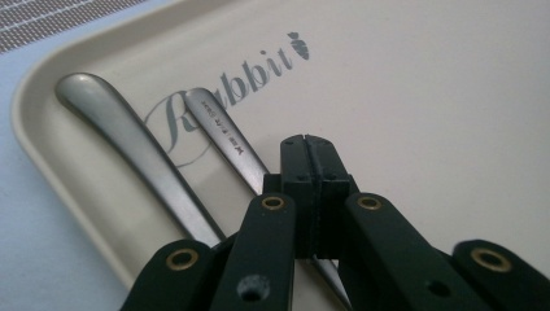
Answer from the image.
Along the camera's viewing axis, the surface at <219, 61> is 13.7 centimeters out.
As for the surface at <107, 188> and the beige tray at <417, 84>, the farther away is the beige tray at <417, 84>.
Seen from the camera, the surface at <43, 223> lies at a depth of 9.6 centimeters.
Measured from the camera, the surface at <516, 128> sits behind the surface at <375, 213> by 8.9 centimeters.
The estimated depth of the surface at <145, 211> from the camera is 9.9 centimeters.
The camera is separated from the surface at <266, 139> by 12.4 centimeters.
